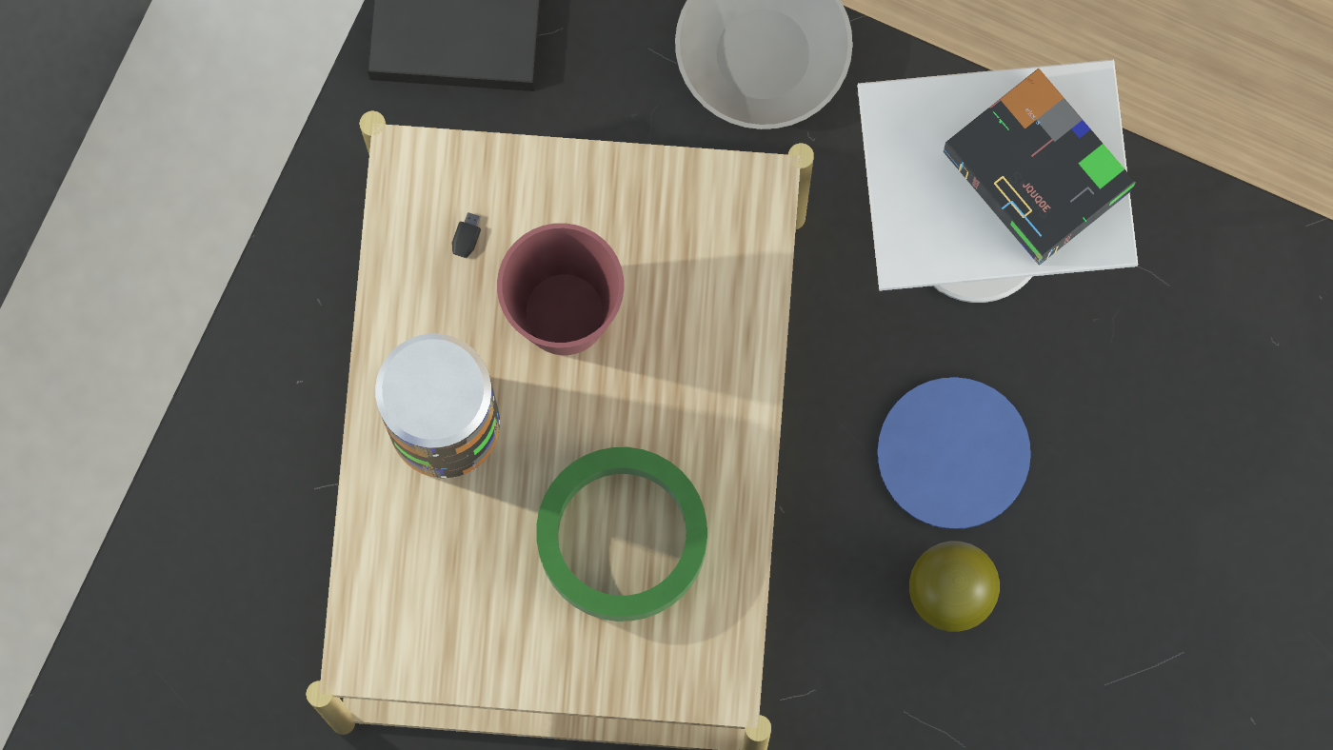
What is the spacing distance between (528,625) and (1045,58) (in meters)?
1.057

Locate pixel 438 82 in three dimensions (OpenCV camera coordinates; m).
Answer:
(-0.147, -0.189, 2.713)

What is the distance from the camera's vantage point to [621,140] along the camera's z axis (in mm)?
2714

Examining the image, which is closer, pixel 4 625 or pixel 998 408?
pixel 998 408

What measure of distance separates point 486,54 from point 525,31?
0.029 metres

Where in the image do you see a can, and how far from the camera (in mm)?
(438, 405), 2380 mm

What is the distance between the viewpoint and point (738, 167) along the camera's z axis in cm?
252.9

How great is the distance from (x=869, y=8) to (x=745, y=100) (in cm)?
77.3

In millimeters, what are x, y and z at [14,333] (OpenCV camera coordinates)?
(-564, -36, 3629)

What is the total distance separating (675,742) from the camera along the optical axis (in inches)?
103.61

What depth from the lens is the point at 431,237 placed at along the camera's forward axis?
2522 millimetres

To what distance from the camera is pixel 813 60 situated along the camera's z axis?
2716mm

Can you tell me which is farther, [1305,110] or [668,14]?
[1305,110]

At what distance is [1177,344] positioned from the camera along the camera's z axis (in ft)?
8.821

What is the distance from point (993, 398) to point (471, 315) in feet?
1.208

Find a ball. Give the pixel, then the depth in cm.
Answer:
[954,586], 260.5 cm

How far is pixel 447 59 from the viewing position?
269.9cm

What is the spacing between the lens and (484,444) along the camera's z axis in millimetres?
2447
